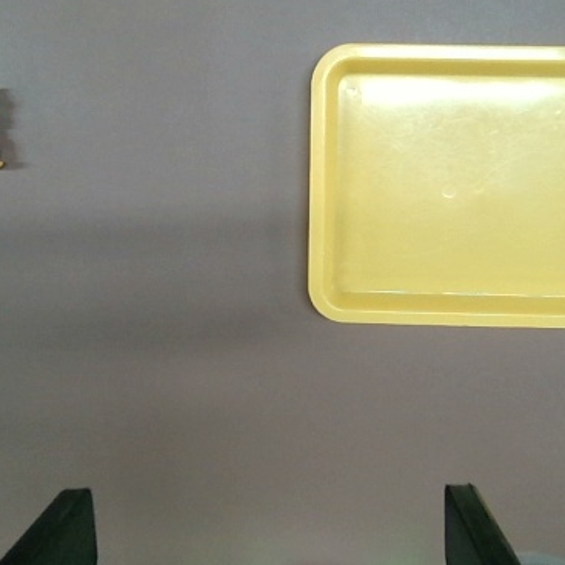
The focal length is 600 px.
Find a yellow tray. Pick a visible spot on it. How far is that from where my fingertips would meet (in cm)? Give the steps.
Where the fingertips would meet: at (270, 496), depth ≈ 16.4 cm
Yellow tray: at (488, 177), depth ≈ 58.1 cm
Ahead = object depth - fingertip depth = 58.1 - 16.4 = 41.7 cm
Right of the fingertips ≈ 18.5 cm
Down from the fingertips ≈ -15.9 cm
Straight-line distance = sqrt(ahead^2 + right^2 + down^2) = sqrt(41.7^2 + 18.5^2 + (-15.9)^2) = 48.3 cm
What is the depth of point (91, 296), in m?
0.631
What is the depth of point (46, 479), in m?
0.690
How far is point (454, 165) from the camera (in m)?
0.580
